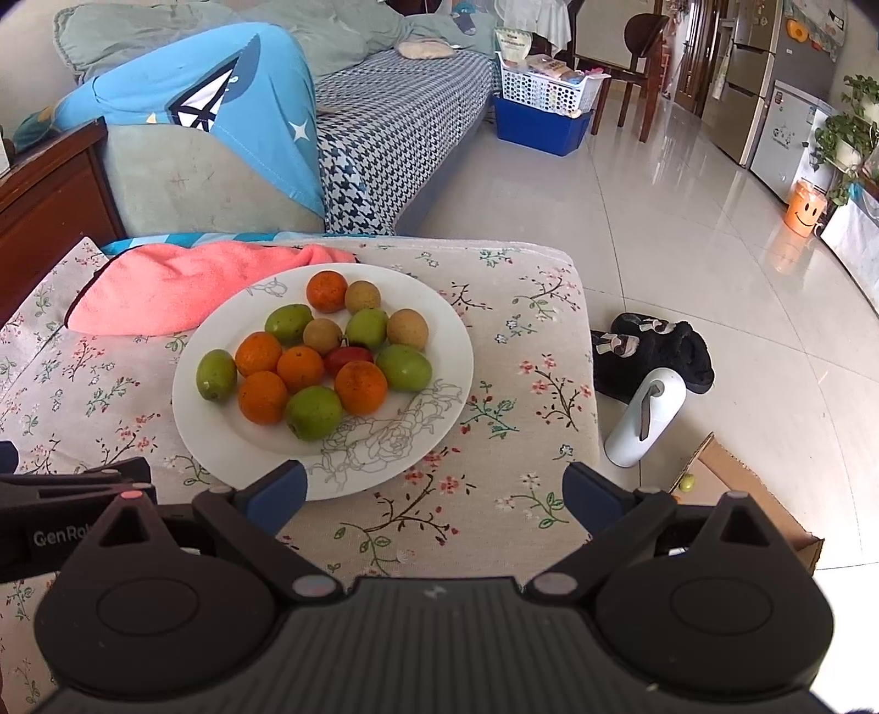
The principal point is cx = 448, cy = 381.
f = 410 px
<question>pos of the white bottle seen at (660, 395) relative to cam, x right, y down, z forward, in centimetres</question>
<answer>(29.2, 3.2, 47.0)</answer>
